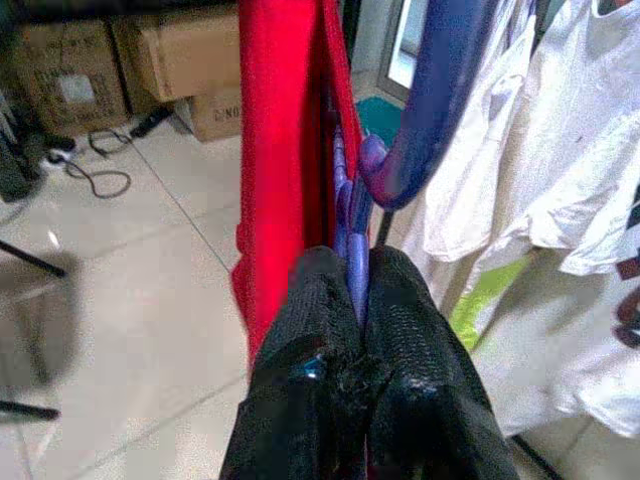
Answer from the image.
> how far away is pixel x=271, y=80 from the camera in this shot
118 mm.
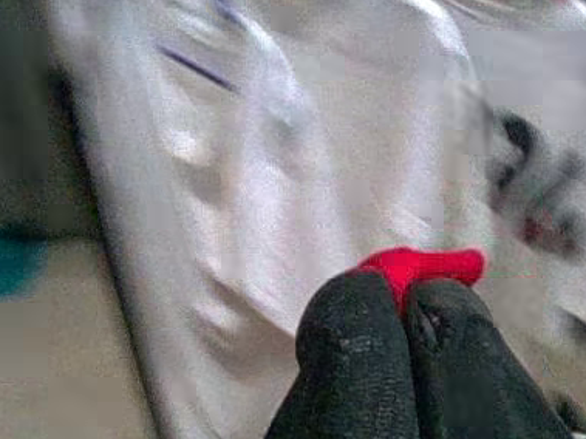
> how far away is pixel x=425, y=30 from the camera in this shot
447 mm.
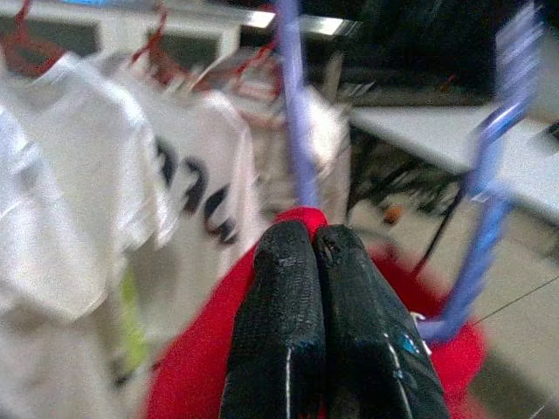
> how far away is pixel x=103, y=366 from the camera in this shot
592 mm.
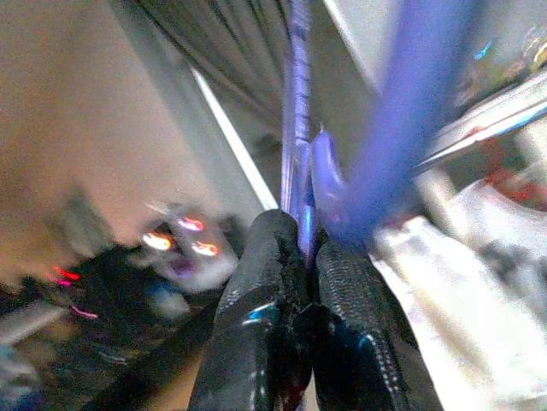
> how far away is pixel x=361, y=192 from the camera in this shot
63 mm.
